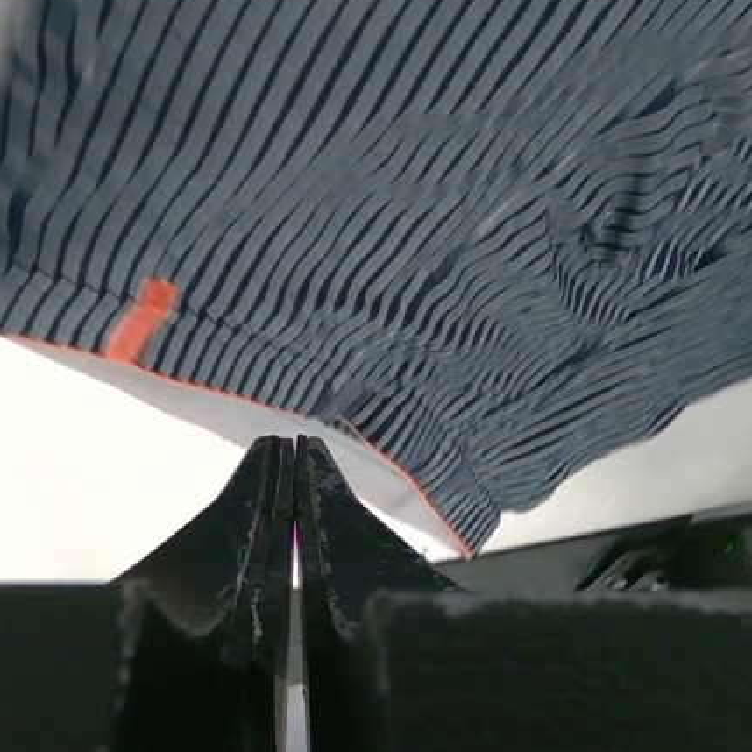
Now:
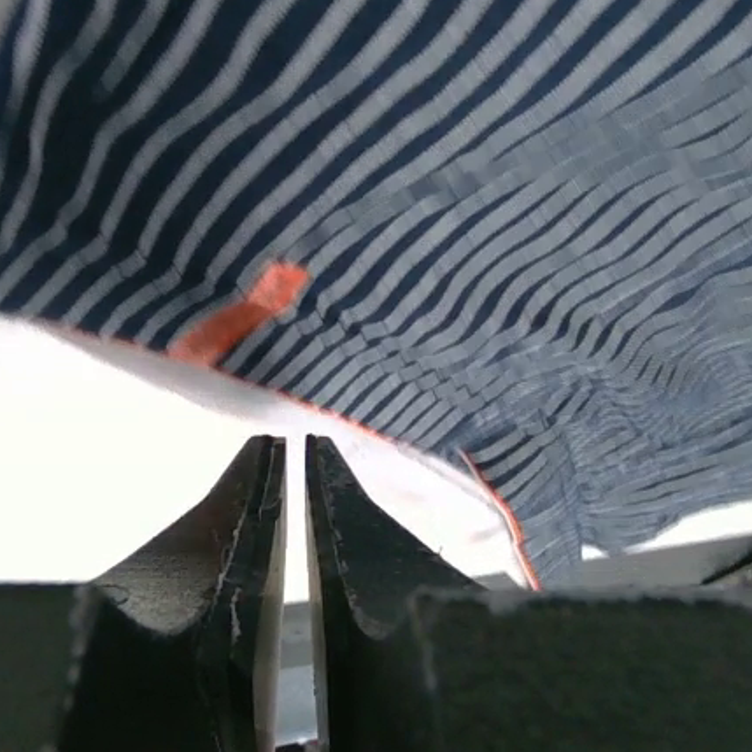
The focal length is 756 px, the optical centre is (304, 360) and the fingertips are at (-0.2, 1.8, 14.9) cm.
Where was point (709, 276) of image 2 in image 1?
[447, 256]
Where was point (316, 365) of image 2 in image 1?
[205, 354]
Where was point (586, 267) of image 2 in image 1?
[354, 259]
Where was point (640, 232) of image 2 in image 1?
[379, 232]
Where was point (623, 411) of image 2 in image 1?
[449, 368]
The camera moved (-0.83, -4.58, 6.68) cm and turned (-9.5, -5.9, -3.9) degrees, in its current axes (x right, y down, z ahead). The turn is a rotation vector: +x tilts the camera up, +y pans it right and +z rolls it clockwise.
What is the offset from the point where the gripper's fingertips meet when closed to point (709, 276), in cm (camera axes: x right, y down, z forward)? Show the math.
In image 1: (447, 256)
Lens distortion: small
Corrected for the turn = (447, 256) rotated by (9.5, 5.9, 3.9) degrees = (548, 133)
Parallax in x = 548 - 709 = -161 px
Pixels from centre = 548 - 304 = 244 px
Depth = (focal length * move right - pixels from centre * move ahead) / parallax = (756 * (-0.83) - 244 * 6.68) / (-161) = (-627.48 - 1629.92) / (-161) = -2257.4 / (-161) = 14.0 cm
Right of the camera = (x - centre x) * depth / focal length = (709 - 304) * 14.0 / 756 = 7.5 cm
Down from the camera = (y - centre y) * depth / focal length = (276 - 360) * 14.0 / 756 = -1.6 cm
Offset = (right, down, depth) - fingertips = (7.5, -1.6, 14.0) - (-0.2, 1.8, 14.9) = (7.7, -3.4, -0.9) cm
Is that point where the fingertips would close? no
